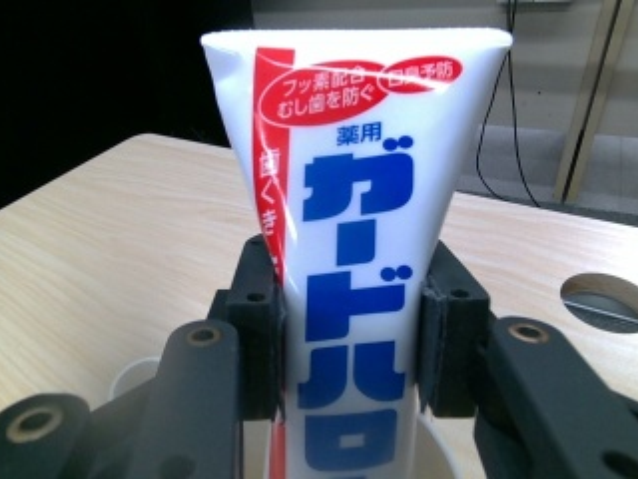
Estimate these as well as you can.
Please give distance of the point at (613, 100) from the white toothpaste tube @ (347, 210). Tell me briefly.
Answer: Looks like 1417 millimetres.
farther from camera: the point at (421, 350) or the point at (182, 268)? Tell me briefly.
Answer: The point at (182, 268), I'd say.
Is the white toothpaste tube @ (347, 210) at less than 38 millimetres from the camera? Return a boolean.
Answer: False
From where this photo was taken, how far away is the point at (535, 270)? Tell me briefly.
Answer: 298 millimetres.
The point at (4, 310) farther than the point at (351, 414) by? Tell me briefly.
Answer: About 241 millimetres.
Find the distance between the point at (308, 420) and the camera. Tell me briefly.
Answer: Around 87 millimetres.
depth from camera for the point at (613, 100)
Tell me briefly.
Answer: It's roughly 1196 millimetres from the lens.
